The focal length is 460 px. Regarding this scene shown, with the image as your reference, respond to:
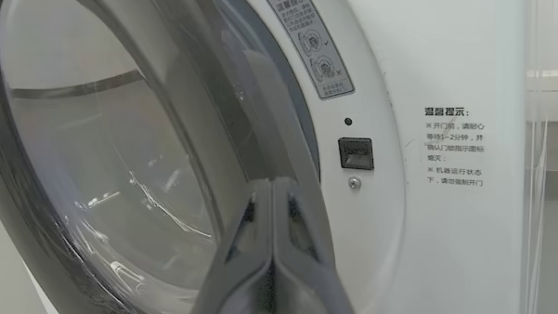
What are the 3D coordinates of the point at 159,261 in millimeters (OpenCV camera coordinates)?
(-132, 114, 489)

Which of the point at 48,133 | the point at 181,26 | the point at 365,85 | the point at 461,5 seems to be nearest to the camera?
the point at 181,26

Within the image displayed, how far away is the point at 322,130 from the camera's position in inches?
13.22

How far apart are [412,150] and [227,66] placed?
15.1 cm

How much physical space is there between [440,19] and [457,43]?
1.5cm

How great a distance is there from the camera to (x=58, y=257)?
0.509 metres

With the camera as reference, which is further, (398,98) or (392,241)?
(392,241)

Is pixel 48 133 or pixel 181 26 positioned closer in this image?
pixel 181 26

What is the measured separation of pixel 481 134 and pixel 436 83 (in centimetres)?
3.8

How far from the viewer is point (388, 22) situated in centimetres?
26.3

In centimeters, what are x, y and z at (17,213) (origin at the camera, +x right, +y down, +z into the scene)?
(-29.7, 6.4, 49.8)

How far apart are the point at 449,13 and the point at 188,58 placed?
147 mm

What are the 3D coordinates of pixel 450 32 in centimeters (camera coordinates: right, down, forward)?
(9.2, -6.7, 24.9)

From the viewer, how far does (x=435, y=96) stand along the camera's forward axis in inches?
10.50

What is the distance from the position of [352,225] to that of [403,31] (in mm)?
158

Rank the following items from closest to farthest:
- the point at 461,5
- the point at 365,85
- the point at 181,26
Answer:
1. the point at 181,26
2. the point at 461,5
3. the point at 365,85

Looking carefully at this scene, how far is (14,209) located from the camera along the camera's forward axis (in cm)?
49.7

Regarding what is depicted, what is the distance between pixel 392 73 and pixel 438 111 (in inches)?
1.36

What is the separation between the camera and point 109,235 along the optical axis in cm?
50.9

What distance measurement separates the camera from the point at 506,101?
0.826 ft

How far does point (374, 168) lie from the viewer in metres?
0.325

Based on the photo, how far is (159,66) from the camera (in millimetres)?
197
